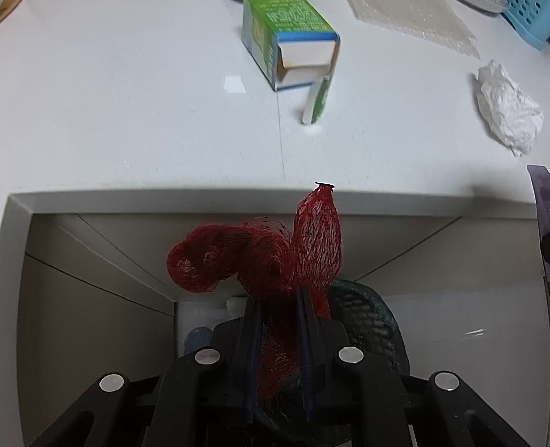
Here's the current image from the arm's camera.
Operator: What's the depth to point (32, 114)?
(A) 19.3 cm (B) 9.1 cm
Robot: A
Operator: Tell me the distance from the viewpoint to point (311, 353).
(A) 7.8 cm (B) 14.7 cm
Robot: A
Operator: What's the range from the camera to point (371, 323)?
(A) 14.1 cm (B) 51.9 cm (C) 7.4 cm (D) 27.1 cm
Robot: B
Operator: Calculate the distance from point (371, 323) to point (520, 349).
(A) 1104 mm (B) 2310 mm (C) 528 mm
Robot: A
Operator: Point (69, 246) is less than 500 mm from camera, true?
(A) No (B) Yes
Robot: B
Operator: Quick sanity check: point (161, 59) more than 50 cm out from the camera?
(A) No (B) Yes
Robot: A
